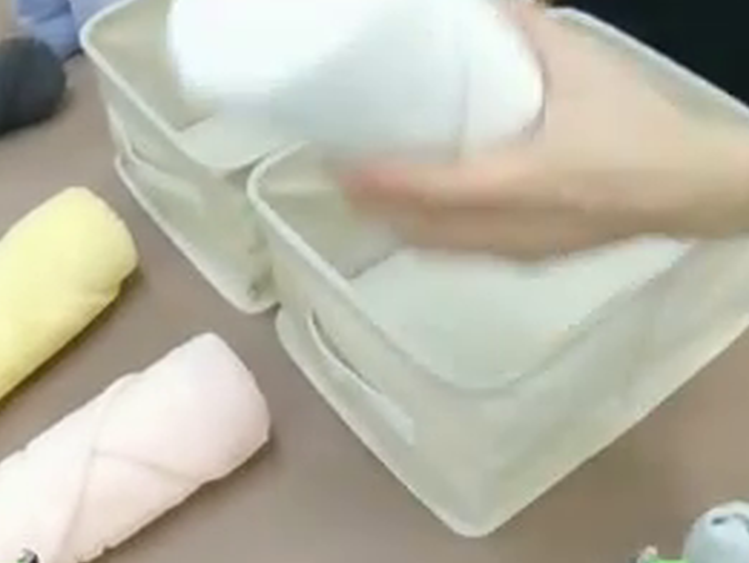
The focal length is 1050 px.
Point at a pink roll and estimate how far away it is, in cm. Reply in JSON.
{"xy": [179, 423], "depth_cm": 60.4}
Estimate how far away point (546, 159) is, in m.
0.380
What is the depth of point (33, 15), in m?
0.927
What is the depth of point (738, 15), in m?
0.698
